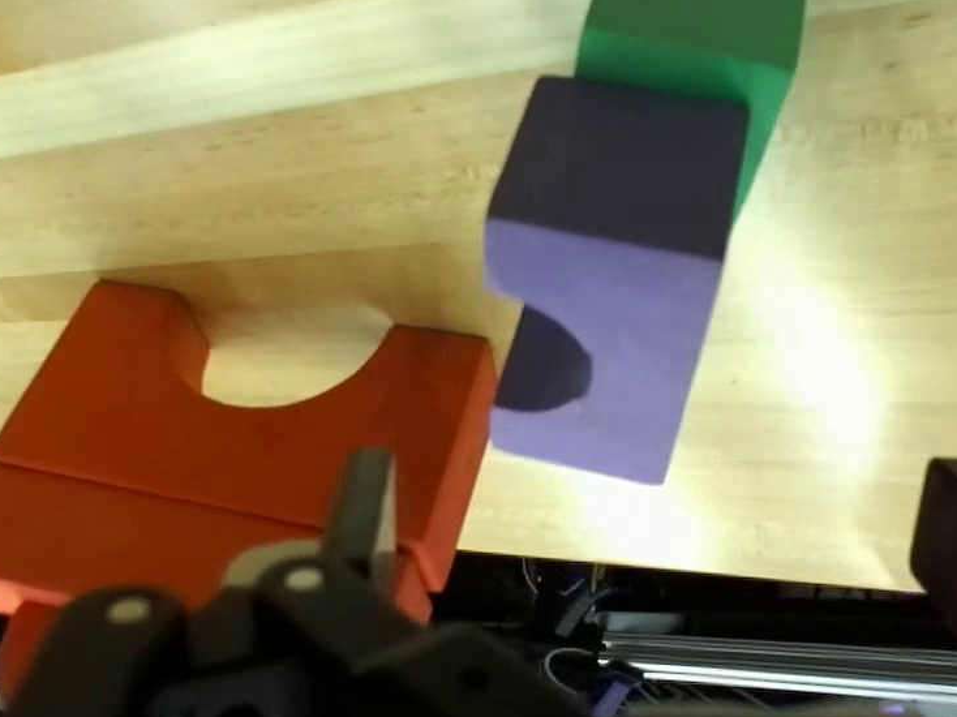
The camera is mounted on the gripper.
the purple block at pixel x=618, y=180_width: 3.6 cm.
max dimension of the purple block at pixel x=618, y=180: 7.5 cm.
